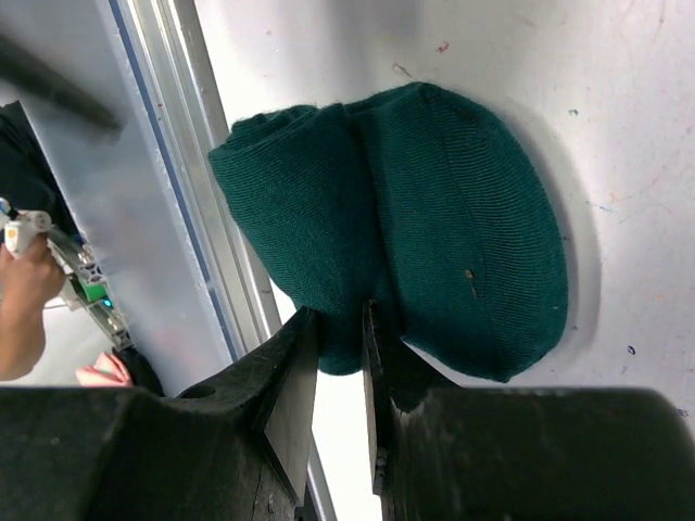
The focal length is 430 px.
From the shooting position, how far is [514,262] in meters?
0.103

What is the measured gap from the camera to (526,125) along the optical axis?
0.322 ft

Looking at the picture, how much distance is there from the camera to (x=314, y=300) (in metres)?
0.133

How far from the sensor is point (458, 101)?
103 millimetres

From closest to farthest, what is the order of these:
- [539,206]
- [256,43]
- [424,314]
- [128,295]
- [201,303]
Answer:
[539,206] < [424,314] < [256,43] < [201,303] < [128,295]

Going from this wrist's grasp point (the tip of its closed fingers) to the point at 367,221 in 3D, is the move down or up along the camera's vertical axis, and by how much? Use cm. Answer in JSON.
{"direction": "up", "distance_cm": 2.9}

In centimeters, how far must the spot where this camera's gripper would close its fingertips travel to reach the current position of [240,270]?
12.3

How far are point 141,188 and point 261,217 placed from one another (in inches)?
9.85

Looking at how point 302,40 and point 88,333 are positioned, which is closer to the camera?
point 302,40

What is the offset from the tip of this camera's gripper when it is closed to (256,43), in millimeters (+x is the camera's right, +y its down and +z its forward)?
(-32, -99, 9)

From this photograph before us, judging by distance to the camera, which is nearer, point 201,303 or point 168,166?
point 168,166

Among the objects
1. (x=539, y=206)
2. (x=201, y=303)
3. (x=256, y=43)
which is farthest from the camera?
(x=201, y=303)

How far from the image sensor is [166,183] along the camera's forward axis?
0.909 feet

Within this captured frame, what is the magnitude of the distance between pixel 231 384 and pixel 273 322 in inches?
6.92

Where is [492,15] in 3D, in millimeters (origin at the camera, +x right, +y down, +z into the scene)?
(30, -54, 94)

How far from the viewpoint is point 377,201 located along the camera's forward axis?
128 mm

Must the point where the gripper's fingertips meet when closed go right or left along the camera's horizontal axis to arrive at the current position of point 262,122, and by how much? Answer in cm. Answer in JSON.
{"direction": "left", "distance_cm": 2.2}

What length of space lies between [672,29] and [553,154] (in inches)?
1.17

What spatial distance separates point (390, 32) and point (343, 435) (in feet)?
0.677

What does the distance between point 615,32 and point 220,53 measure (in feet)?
0.498

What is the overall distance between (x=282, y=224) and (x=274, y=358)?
0.139ft

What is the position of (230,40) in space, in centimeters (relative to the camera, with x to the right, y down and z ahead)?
(-5.0, -8.7, 17.0)

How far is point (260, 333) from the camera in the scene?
0.897 feet

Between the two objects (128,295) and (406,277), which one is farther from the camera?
(128,295)

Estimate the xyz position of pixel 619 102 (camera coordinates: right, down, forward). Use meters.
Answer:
(0.052, -0.031, 0.083)

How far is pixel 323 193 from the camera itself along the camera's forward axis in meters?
0.119

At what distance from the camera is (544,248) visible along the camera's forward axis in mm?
99
